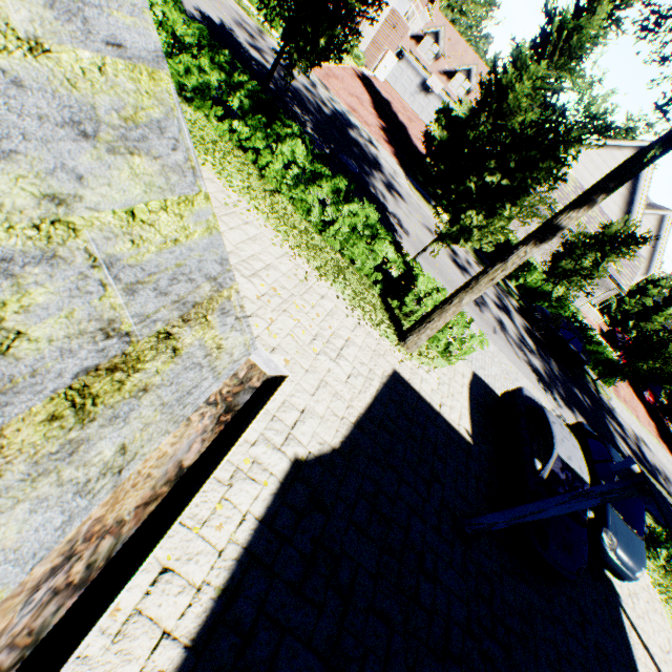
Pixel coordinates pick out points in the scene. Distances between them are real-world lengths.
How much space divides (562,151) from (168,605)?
42.5ft

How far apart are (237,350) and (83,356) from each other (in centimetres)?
55

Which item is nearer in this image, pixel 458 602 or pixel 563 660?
pixel 458 602

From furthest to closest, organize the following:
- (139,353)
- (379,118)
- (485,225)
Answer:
(379,118) > (485,225) > (139,353)

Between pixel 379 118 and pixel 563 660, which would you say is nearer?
pixel 563 660

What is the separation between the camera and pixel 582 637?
732cm

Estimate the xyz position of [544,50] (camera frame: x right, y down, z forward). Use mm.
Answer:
(12145, -16611, 19578)

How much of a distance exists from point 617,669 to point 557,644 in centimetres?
240

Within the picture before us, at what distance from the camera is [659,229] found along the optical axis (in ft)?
121

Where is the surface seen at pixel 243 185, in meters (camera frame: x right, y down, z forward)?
(-2.44, -3.95, 8.81)

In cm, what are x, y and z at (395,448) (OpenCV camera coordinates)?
(122, 232, 690)

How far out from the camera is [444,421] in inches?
341

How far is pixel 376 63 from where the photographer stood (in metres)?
31.5

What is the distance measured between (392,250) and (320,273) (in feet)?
8.00

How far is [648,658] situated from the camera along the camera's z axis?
8508 millimetres

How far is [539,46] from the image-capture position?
65.1ft

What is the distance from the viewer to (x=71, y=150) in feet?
2.44

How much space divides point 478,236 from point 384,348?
5430 mm

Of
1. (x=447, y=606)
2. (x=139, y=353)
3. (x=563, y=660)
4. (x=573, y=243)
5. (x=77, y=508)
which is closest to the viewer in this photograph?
(x=77, y=508)

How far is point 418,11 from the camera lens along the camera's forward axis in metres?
30.0

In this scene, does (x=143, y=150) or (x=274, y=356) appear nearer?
(x=143, y=150)

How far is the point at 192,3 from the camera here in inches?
578

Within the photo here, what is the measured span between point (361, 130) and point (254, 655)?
24837 millimetres
